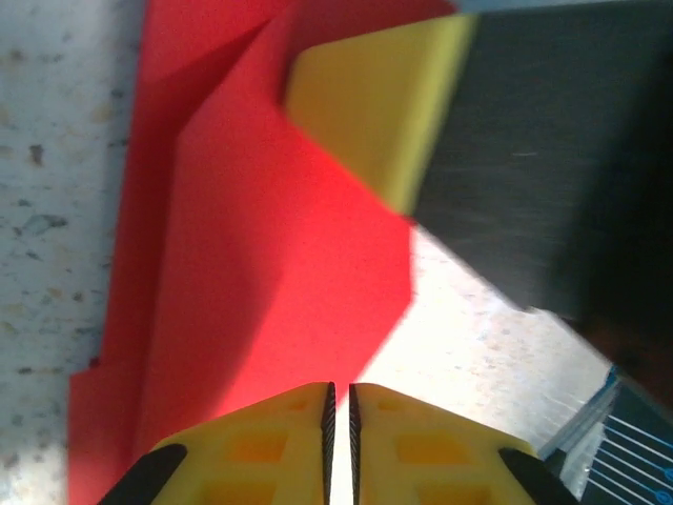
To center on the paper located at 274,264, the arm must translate left.
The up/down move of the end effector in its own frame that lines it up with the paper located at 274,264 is 21 mm up.
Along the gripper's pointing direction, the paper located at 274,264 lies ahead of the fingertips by 26 mm.
